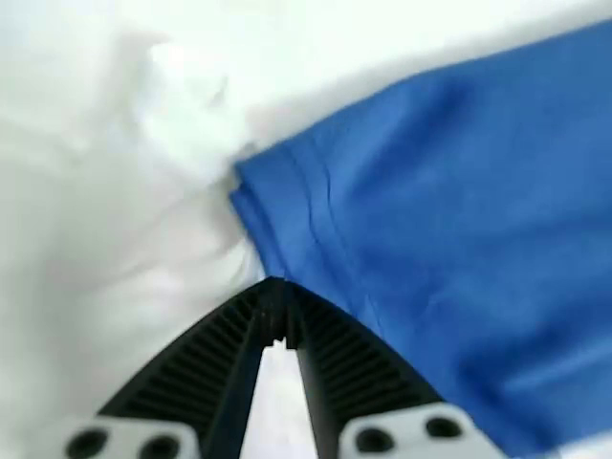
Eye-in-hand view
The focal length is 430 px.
Input: Depth of the blue shirt at pixel (402, 191) from the viewer in metres?
Output: 0.145 meters
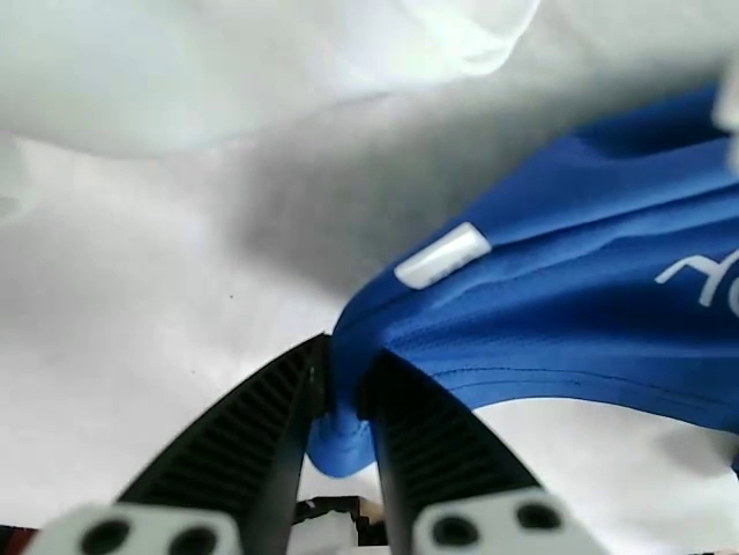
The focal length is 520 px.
Input: Depth of the white label at pixel (442, 253) from the viewer in metres?
Output: 0.114 meters
